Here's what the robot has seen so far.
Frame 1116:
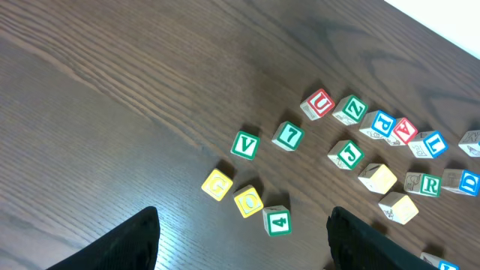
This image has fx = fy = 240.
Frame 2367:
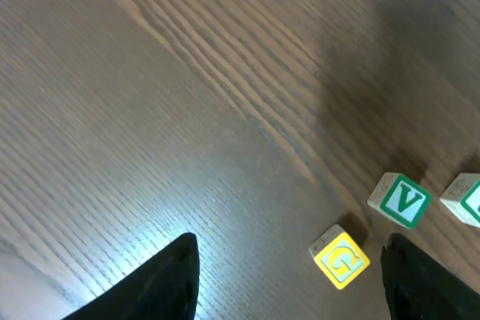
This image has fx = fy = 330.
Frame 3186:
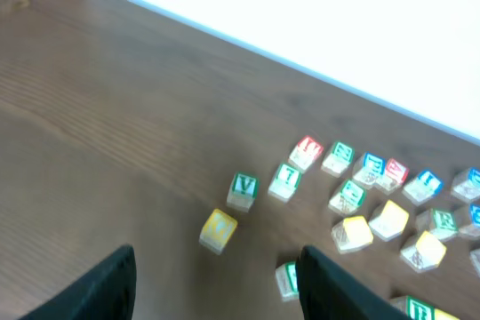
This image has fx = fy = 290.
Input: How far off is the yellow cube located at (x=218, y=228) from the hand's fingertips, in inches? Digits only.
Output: 8.7
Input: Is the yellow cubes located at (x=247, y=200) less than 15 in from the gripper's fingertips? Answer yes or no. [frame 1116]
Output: yes
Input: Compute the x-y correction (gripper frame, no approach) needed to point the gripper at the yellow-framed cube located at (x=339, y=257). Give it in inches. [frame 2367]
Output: right: 1.5 and down: 4.2
